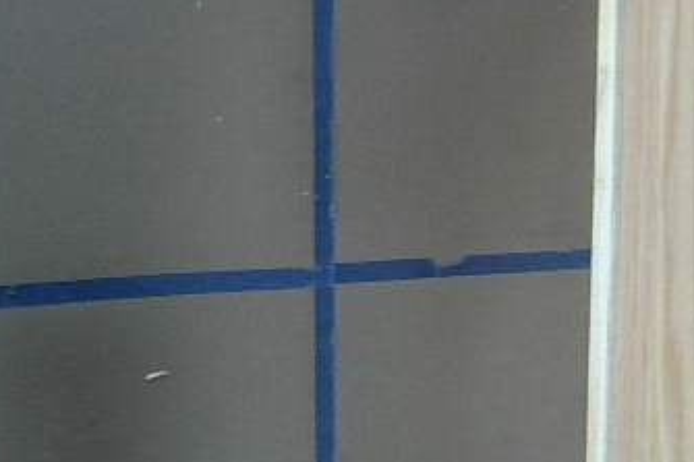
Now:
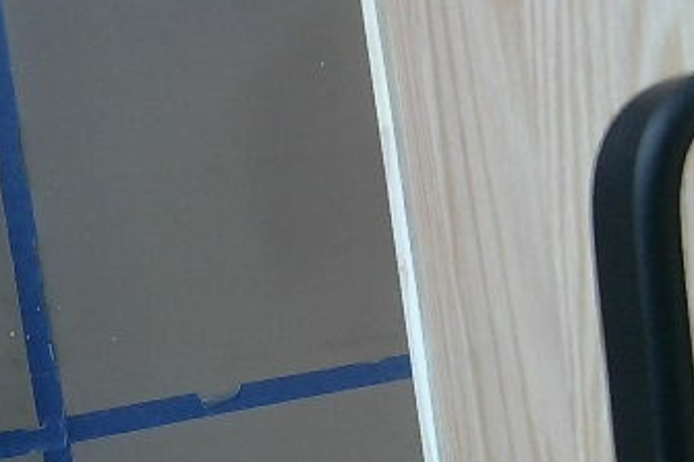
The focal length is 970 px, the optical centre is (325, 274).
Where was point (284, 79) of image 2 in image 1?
[531, 17]
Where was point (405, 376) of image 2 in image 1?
[584, 266]
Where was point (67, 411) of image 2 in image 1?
[336, 259]
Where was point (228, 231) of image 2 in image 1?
[473, 133]
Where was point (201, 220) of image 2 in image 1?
[454, 122]
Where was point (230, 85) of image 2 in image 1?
[490, 17]
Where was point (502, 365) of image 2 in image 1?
out of view
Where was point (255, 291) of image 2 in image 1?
[486, 183]
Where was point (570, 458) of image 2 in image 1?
out of view
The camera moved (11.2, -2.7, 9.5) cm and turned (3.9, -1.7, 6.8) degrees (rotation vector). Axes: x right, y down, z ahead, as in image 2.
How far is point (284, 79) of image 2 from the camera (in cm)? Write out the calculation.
Same point in image 1: (531, 17)
Lens distortion: small
With the camera's turn undone = (531, 17) rotated by (-3.9, 1.7, -6.8) degrees = (530, 61)
Parallax in x = 530 − 284 = 246 px
Pixels from centre = 530 − 325 = 205 px
Depth = (focal length × move right − pixels from centre × move ahead) ÷ parallax = (970 × 11.2 − 205 × 9.5) ÷ 246 = (10864 − 1947.5) ÷ 246 = 8916.5 ÷ 246 = 36.2 cm
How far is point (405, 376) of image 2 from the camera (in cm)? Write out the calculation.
Same point in image 1: (584, 266)
Lens distortion: small
With the camera's turn undone = (584, 266) rotated by (-3.9, 1.7, -6.8) degrees = (616, 300)
Parallax in x = 616 − 405 = 211 px
Pixels from centre = 616 − 325 = 291 px
Depth = (focal length × move right − pixels from centre × move ahead) ÷ parallax = (970 × 11.2 − 291 × 9.5) ÷ 211 = (10864 − 2764.5) ÷ 211 = 8099.5 ÷ 211 = 38.4 cm
